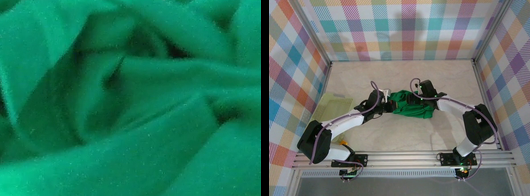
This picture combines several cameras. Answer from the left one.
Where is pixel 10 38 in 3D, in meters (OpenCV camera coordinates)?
(-0.036, -0.018, 0.101)

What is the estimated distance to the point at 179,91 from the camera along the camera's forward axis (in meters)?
0.098

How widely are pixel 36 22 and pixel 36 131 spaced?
1.33 inches

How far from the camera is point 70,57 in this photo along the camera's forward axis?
0.111 metres

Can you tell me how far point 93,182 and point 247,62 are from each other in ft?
0.175

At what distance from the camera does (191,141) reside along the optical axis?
0.294ft

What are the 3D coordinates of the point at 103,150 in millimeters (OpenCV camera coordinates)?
(-7, 13, 91)

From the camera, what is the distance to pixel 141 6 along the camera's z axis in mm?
105

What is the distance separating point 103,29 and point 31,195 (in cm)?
5.4

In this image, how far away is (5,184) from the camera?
95 millimetres

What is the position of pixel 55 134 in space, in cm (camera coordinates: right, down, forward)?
(-2.3, 1.1, 10.6)

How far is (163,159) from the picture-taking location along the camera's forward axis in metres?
0.089

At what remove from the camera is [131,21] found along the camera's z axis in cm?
11.0

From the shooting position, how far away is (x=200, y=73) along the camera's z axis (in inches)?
3.84

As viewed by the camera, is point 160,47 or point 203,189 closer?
point 203,189

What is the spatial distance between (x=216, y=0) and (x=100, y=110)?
5.0 cm

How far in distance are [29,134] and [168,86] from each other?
0.141 feet

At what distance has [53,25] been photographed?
10.8 centimetres

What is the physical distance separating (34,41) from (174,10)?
0.142 ft
